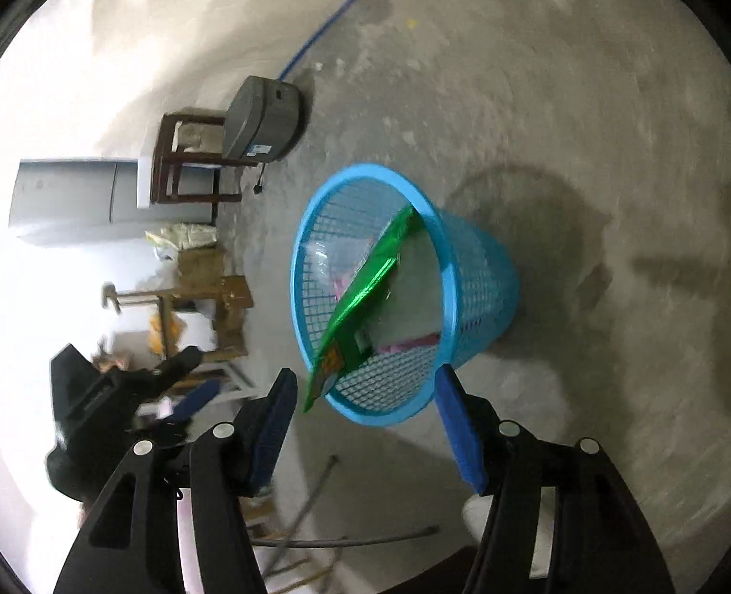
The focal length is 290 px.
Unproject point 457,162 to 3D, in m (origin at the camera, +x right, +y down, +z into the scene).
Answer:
(0.142, -0.209, 0.407)

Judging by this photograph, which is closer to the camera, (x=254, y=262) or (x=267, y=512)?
(x=254, y=262)

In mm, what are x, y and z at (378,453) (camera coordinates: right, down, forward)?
(30, 358, 606)

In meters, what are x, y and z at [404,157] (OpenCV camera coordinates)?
(0.071, -0.254, 0.491)

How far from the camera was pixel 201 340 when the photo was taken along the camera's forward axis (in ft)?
6.031

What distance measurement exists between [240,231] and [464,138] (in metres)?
1.186

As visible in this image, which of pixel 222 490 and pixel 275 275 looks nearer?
pixel 222 490

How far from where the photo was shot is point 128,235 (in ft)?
4.776

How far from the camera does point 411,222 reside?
210mm

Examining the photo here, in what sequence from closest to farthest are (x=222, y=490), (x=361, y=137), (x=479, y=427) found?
1. (x=222, y=490)
2. (x=479, y=427)
3. (x=361, y=137)

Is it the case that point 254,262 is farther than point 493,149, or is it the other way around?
point 254,262

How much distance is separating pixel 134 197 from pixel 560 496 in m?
2.113

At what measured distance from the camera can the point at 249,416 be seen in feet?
0.287

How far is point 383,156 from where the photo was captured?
0.534 meters

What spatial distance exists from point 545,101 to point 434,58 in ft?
0.812

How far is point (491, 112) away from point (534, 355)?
1.161ft

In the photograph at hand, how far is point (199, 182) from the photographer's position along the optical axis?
163.5 cm

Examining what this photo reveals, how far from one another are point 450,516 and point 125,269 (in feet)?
8.565

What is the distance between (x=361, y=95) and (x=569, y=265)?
0.572 m

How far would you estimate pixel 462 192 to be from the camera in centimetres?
40.8

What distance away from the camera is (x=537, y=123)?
29.4cm

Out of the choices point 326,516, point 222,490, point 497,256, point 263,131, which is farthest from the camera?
point 326,516

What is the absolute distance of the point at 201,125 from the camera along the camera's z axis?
3.353ft
